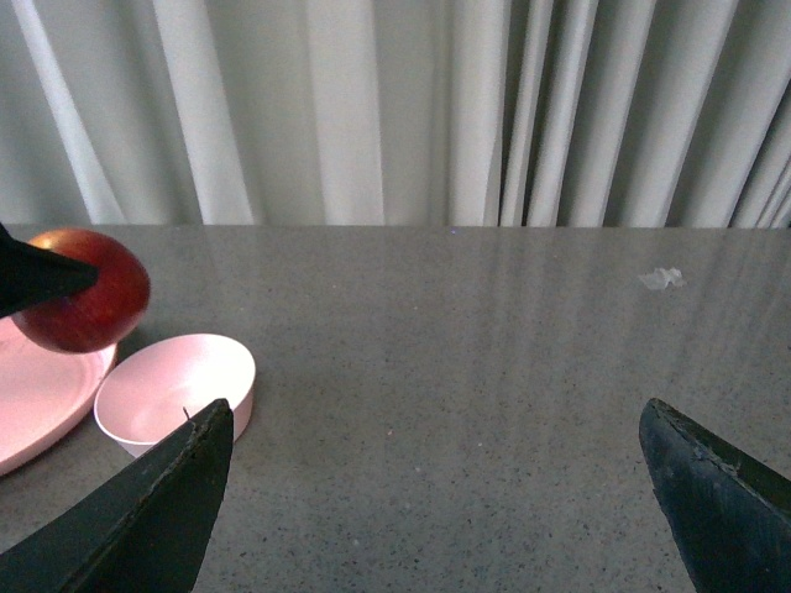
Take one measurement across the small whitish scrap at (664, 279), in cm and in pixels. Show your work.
Real size ≈ 5.2 cm
Edges: (640, 279), (684, 279)
Apparent size = 684 - 640 = 44 px
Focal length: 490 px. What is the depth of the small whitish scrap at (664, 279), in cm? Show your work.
Distance = focal length × real size / apparent size = 490 × 5.2 / 44 = 57.9 cm
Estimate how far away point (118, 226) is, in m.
0.722
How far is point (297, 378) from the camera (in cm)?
44.7
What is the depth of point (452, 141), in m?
0.649
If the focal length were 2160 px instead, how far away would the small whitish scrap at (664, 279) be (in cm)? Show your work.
Distance = focal length × real size / apparent size = 2160 × 5.2 / 44 = 255.3 cm
